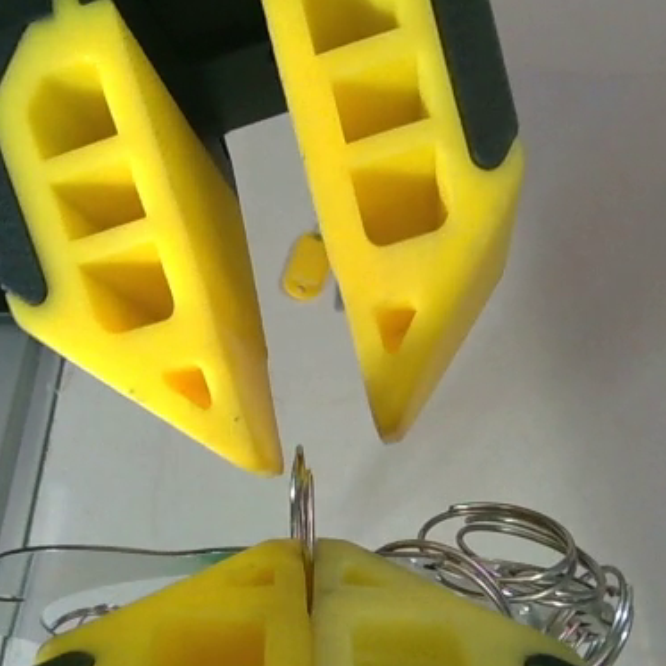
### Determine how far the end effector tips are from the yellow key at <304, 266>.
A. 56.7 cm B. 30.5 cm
B

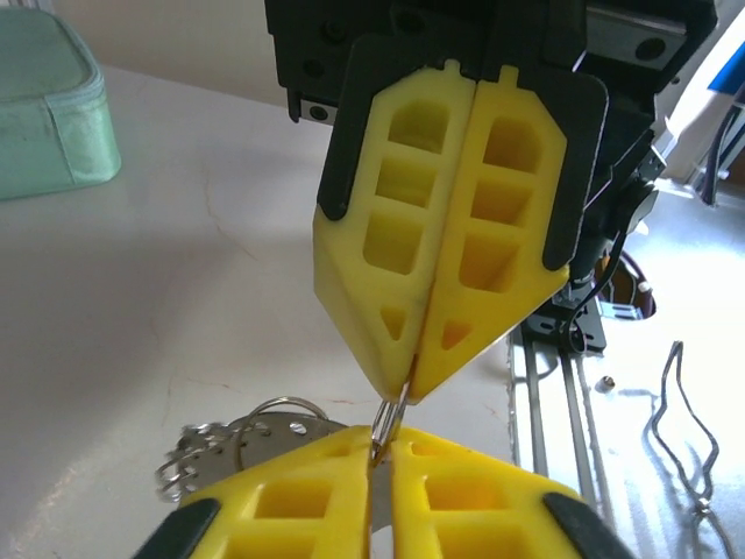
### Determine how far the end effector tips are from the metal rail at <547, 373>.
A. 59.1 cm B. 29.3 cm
B

